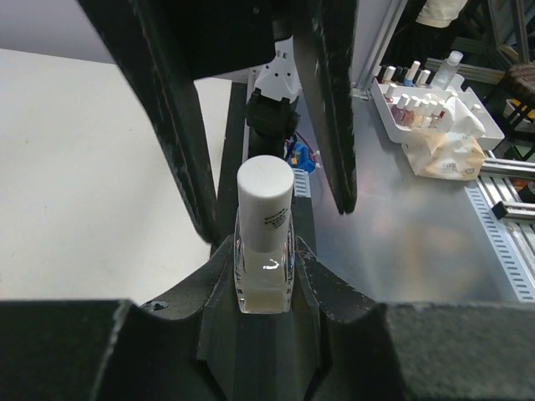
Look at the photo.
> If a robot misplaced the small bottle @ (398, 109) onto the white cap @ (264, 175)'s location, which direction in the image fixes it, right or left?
Right.
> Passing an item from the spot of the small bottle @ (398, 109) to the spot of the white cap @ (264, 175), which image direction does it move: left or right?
Left.
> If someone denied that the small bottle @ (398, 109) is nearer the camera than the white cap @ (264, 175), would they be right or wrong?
Right.
